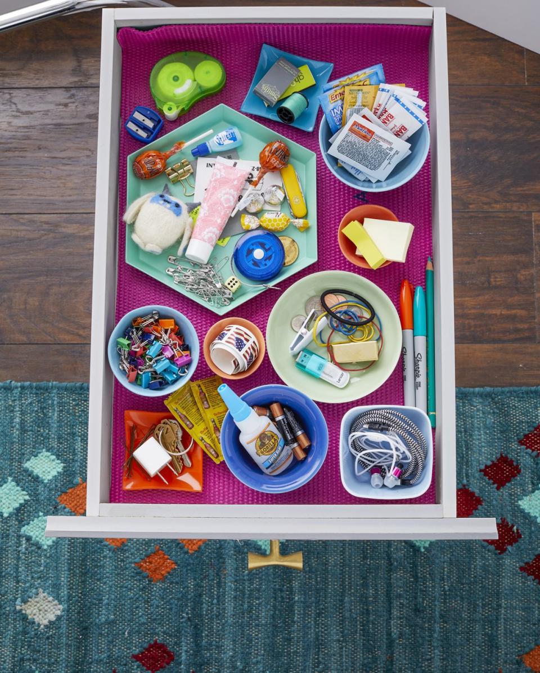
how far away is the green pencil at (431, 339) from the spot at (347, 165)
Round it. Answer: approximately 21 cm
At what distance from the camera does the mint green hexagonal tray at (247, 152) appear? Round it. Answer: approximately 109 cm
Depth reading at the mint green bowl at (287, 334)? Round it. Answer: approximately 106 cm
